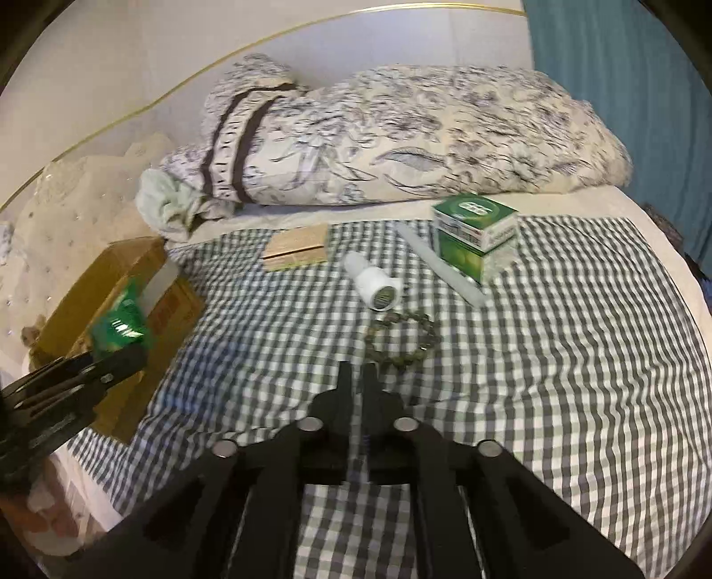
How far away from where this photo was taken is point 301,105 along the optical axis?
0.501 meters

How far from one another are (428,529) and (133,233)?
2.749 ft

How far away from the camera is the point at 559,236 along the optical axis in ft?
1.084

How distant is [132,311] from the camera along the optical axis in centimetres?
13.9

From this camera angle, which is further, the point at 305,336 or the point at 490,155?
the point at 490,155

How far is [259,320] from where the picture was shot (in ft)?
1.159

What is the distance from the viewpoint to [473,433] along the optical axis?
20.0 centimetres

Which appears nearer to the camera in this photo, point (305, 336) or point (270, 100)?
point (305, 336)

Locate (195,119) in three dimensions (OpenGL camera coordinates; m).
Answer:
(-0.931, 1.038, -1.126)

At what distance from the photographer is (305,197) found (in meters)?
0.512

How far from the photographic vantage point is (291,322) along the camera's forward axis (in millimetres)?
340

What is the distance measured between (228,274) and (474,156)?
19.76 inches

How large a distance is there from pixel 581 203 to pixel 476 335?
42.5 cm

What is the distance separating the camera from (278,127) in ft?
1.536

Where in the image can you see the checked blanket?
[556, 356]

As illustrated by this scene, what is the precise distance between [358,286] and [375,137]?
0.310 metres

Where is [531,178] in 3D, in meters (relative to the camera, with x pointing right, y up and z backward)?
(0.347, 0.238, -0.422)

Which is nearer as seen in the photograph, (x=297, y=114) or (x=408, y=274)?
(x=408, y=274)

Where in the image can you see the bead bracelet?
(402, 334)
